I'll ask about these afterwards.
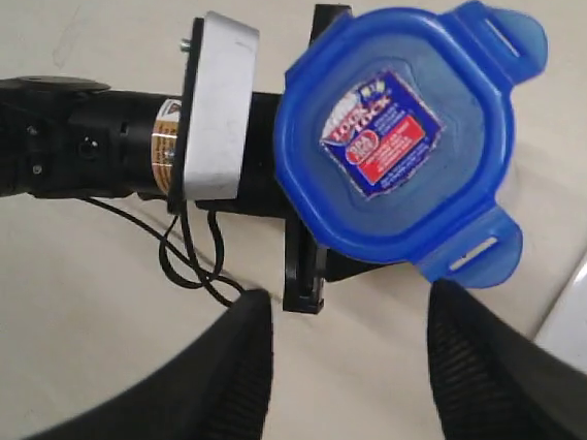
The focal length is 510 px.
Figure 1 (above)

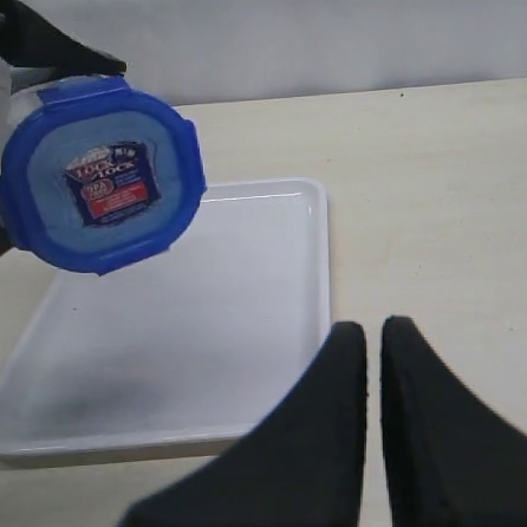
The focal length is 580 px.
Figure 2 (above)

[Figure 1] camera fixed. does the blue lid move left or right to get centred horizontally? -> left
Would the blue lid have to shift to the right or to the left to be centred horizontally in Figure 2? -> right
